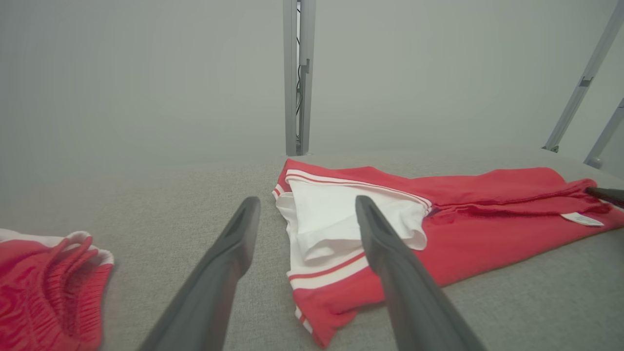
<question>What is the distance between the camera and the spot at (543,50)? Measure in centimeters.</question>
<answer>70.0 cm</answer>
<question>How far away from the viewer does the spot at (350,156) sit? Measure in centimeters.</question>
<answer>43.6 cm</answer>
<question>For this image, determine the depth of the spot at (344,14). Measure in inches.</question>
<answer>22.2 in</answer>
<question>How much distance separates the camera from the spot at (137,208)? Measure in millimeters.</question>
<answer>271 mm</answer>
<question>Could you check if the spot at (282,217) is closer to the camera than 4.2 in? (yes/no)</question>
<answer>no</answer>
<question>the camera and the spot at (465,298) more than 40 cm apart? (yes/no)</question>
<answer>no</answer>
